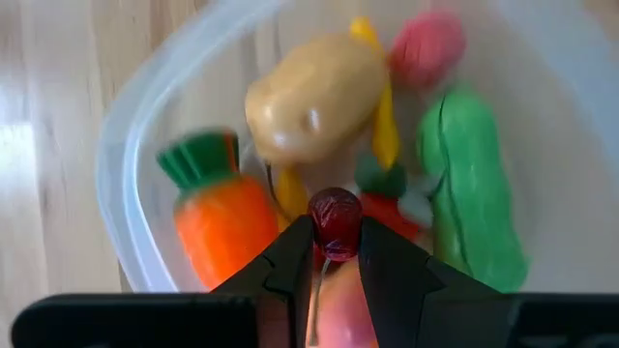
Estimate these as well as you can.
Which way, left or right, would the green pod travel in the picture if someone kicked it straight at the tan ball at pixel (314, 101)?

left

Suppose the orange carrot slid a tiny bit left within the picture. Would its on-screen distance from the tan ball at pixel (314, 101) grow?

yes

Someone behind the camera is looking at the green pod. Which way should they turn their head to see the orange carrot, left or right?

left

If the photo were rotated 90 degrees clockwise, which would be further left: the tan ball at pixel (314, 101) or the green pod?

the green pod

